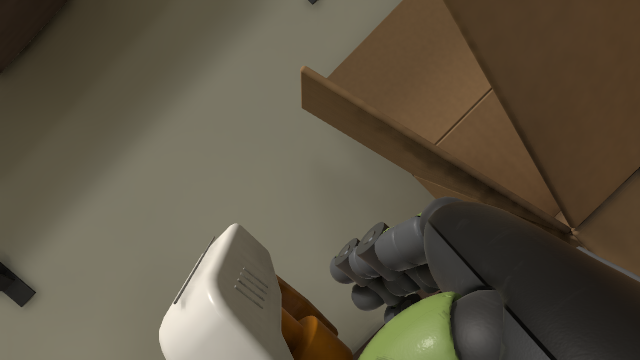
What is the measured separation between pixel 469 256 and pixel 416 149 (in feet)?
0.284

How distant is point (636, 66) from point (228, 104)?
41.0 cm

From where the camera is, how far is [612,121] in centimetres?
13.9

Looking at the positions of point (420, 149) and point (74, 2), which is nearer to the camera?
point (420, 149)

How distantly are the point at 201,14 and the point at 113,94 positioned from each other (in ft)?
0.435

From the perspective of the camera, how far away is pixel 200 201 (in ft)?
1.632

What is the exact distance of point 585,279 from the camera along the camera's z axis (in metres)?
0.074

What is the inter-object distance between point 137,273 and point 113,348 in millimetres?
97

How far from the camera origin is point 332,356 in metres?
0.144

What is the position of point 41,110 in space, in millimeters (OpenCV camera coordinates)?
(-310, -77, 479)

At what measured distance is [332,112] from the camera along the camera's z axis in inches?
9.53

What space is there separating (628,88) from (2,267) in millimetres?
595

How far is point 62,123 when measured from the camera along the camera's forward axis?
1.579 ft

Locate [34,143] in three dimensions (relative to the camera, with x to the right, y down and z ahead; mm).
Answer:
(-320, -41, 483)

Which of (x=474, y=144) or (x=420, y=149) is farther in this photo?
(x=474, y=144)

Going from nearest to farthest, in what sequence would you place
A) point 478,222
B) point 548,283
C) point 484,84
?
point 548,283
point 478,222
point 484,84

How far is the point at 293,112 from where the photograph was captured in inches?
19.32

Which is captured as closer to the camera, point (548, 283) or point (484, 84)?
point (548, 283)

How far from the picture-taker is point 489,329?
79 millimetres

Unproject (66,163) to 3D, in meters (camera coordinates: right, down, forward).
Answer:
(-0.286, -0.019, 0.486)

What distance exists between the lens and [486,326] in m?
0.080

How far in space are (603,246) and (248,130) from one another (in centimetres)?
38.9

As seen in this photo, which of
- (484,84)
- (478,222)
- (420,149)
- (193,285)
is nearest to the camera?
(478,222)
